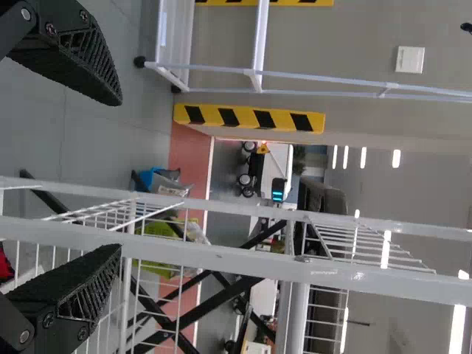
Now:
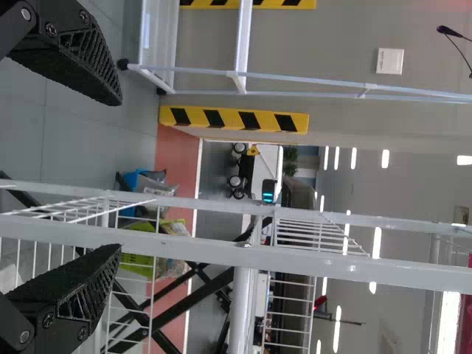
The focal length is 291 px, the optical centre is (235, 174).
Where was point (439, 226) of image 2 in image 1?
[456, 232]
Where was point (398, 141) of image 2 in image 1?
[411, 141]
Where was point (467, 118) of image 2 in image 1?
out of view
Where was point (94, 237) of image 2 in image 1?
[102, 241]
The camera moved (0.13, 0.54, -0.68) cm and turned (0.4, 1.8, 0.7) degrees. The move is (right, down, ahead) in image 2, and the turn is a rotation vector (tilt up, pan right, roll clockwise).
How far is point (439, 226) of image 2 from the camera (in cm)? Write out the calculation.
Same point in image 1: (456, 232)
Lens distortion: small
Without the rotation = (456, 232) rotated by (-0.4, -1.8, -0.7) degrees = (443, 230)
Disparity in x = 443 - 439 = 4 px, too small to triangulate
Depth ~ 44.0 cm
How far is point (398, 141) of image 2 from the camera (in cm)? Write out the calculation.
Same point in image 1: (411, 141)
Lens distortion: small
Without the rotation = (411, 141) rotated by (-0.4, -1.8, -0.7) degrees = (398, 142)
Disparity in y = 142 - 141 = 1 px, too small to triangulate
Depth ~ 154.5 cm
